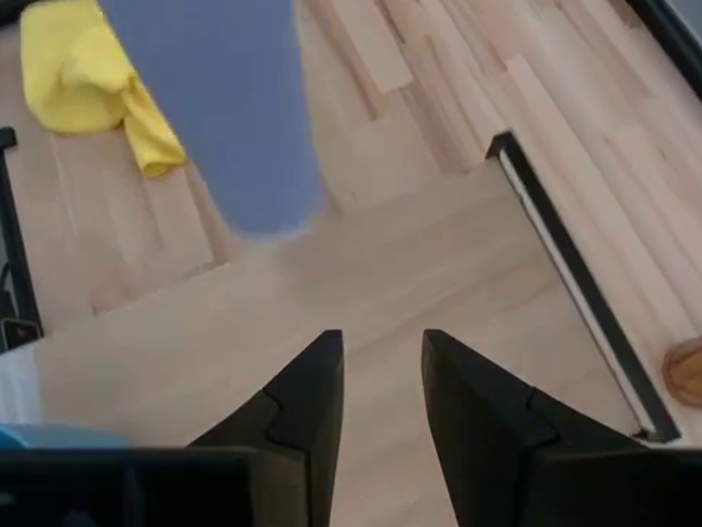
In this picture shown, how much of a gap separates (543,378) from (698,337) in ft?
0.79

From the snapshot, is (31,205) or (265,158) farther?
(31,205)

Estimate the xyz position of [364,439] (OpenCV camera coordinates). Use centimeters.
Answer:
(0.9, 10.9, 29.1)

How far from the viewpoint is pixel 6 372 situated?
325 mm

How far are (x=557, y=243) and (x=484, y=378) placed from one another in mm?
232

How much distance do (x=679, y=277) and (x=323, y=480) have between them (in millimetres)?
488

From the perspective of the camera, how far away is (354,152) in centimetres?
50.9

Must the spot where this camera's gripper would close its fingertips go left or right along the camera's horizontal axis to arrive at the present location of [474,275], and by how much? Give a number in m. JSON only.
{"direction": "right", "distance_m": 0.071}

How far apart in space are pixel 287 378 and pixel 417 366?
0.23 m

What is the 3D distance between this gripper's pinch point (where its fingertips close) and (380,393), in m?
0.20

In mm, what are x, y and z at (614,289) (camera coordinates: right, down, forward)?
(250, 24, 448)

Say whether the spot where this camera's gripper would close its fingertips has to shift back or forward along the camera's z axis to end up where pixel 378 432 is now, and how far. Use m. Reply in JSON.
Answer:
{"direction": "forward", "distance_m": 0.183}

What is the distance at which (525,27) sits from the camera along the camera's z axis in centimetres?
53.5

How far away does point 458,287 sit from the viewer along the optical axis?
0.31m

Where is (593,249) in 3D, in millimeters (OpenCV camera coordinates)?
(235, -13, 459)

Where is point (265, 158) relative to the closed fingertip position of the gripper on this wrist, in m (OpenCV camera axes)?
(-0.049, -0.067, 0.109)

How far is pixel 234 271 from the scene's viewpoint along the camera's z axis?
1.076ft

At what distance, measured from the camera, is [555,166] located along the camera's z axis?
1.595 feet

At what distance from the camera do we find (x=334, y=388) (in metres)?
0.08

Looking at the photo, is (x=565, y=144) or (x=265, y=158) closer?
(x=265, y=158)

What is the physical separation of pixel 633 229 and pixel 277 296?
35.9 centimetres

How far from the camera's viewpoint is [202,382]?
1.015 feet

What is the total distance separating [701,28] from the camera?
1.640 ft

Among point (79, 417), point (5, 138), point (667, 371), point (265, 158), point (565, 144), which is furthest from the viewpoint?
point (5, 138)

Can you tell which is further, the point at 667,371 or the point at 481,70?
the point at 481,70

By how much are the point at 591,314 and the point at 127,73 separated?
47.8cm

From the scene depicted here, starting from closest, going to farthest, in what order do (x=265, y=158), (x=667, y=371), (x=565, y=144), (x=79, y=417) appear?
(x=265, y=158) < (x=79, y=417) < (x=667, y=371) < (x=565, y=144)
